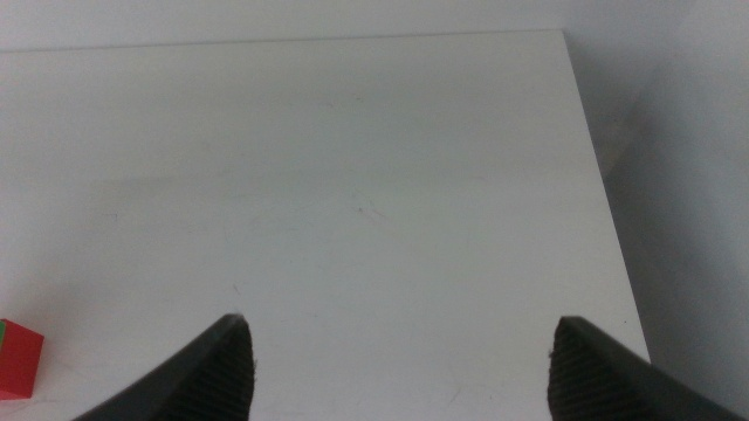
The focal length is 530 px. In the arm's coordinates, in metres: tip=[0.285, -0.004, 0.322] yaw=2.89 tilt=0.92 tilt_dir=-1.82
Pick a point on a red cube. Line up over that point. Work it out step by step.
Red cube: pixel (21, 340)
Going straight down, the gripper lands: below the image
Offset right in the image ≈ -0.287 m
Offset up in the image ≈ 0.103 m
Image right, in the arm's axes = (cos(yaw), sin(yaw)) = (cos(2.89), sin(2.89)) = (-0.969, 0.249)
Image up, in the arm's axes = (-sin(yaw), cos(yaw)) = (-0.249, -0.969)
Move = offset right * image right + offset up * image up = -0.287 * (-0.969, 0.249) + 0.103 * (-0.249, -0.969) = (0.252, -0.171) m
New position = tip + move = (0.285, -0.004) + (0.252, -0.171) = (0.537, -0.175) m
Distance to move = sqrt(0.252^2 + (-0.171)^2) = 0.305 m
Lined up to begin with (within 0.02 m)? 0.305 >= 0.02, so no
